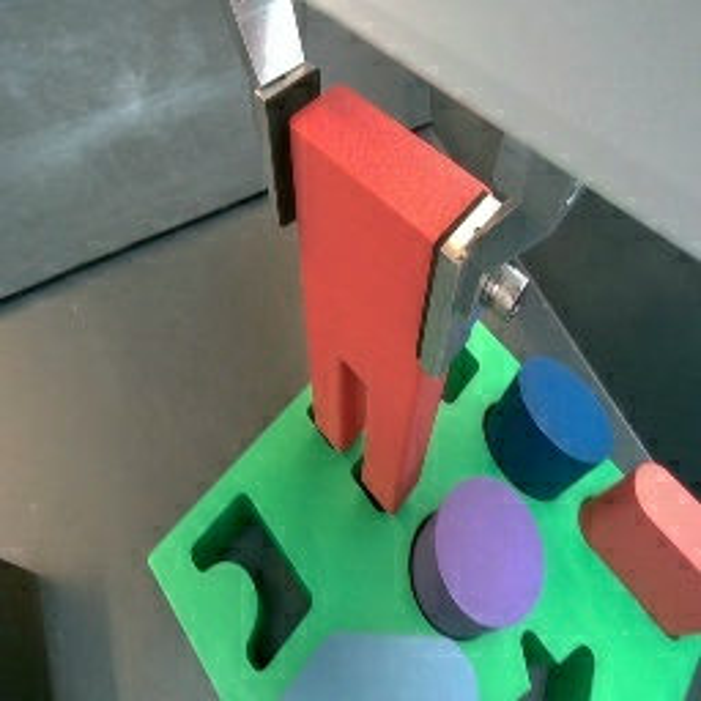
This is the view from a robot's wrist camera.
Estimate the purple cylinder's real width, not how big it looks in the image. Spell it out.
sixty millimetres
